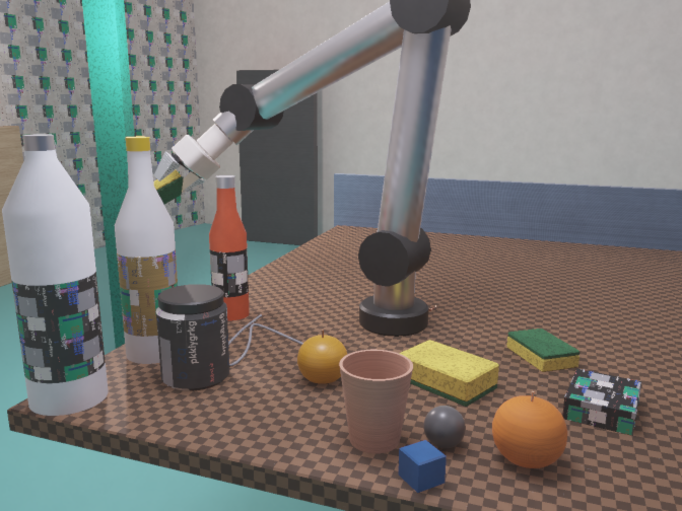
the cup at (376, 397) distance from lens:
23 inches
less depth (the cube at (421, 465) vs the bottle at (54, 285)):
the cube
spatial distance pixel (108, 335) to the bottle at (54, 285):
82 inches
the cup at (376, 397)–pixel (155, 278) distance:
14 inches
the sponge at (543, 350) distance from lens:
32 inches
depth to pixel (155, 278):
31 inches
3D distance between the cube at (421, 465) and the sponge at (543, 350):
13 inches
